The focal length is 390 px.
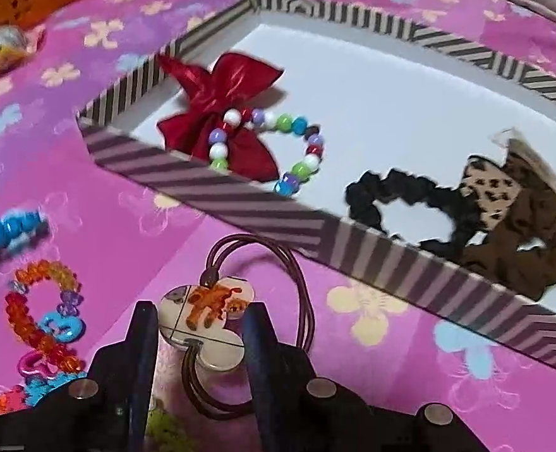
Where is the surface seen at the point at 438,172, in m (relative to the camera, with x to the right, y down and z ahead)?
(0.098, -0.030, 0.220)

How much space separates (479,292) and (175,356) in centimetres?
12.4

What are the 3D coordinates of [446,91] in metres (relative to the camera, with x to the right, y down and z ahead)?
(0.138, -0.102, 0.276)

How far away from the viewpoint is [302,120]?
0.230 meters

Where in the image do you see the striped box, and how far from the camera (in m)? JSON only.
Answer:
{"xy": [207, 178], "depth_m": 0.169}

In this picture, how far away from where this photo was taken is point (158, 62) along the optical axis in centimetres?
23.2

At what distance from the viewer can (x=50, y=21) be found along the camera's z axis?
39.2 cm

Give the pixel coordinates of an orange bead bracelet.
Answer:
(43, 305)

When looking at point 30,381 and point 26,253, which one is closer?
point 30,381

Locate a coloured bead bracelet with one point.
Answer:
(289, 145)

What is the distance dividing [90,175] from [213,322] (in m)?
0.138

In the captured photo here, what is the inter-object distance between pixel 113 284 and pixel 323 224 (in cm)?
9.9

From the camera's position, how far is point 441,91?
0.903ft

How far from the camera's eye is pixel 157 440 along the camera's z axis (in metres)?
0.122

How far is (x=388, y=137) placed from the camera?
23.7cm

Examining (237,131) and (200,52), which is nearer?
(237,131)

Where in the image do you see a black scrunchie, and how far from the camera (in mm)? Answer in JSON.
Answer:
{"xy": [395, 191], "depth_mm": 197}

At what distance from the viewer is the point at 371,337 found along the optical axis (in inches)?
6.28

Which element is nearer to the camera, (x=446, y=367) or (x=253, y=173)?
(x=446, y=367)

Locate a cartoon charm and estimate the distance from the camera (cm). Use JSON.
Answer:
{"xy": [202, 317], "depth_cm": 12.8}

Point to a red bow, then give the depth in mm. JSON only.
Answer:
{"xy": [214, 117], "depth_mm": 213}

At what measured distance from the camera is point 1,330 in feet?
0.481

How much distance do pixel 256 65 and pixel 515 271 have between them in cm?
19.7
